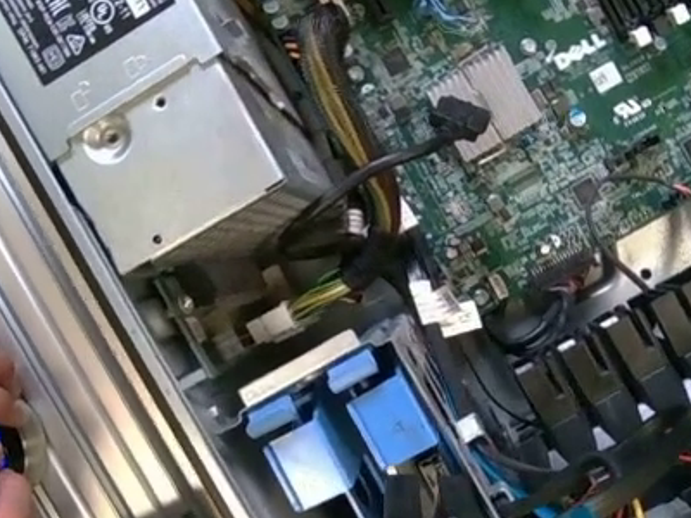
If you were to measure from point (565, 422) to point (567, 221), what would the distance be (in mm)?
117

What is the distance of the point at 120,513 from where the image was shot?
402mm

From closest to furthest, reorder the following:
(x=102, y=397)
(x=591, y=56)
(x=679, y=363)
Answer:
(x=679, y=363) < (x=591, y=56) < (x=102, y=397)

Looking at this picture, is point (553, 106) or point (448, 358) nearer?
point (448, 358)

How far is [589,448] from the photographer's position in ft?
0.878

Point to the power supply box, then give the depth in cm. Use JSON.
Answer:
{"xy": [132, 75], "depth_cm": 21.9}

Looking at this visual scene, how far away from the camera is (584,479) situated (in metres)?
0.205

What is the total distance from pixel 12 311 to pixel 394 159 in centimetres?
26.4

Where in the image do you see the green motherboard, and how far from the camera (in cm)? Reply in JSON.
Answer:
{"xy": [564, 111], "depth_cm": 34.5}

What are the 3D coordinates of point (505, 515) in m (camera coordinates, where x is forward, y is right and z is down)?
(0.237, 0.058, 0.093)

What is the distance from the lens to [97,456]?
15.90 inches

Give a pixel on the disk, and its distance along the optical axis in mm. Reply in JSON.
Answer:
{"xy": [341, 448], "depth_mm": 232}

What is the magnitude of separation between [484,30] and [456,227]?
3.98 inches

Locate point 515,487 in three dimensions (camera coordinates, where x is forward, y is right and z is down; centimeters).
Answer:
(26.3, 6.8, 9.1)

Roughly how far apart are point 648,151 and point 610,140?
0.020 metres

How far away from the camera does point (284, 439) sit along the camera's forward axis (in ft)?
0.744

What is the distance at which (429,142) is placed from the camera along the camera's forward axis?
282 mm

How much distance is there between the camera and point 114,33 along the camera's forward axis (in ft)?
0.720

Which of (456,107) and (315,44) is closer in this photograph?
(315,44)

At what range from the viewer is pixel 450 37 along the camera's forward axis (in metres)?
0.355
